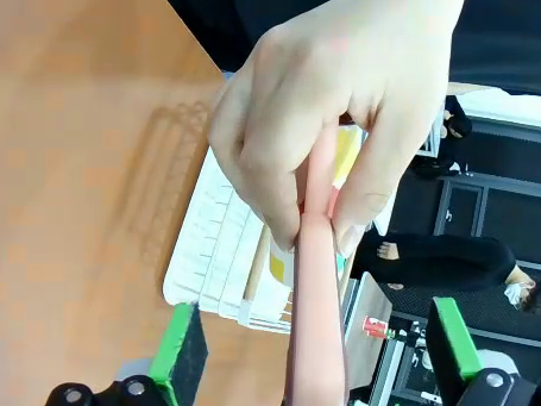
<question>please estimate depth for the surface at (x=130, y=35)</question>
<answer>Looks like 16.8 inches.</answer>
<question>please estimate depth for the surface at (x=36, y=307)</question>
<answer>Looks like 14.8 inches.</answer>
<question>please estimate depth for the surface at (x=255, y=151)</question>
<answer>Looks like 7.5 inches.</answer>
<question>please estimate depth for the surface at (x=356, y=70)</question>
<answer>Looks like 7.3 inches.</answer>
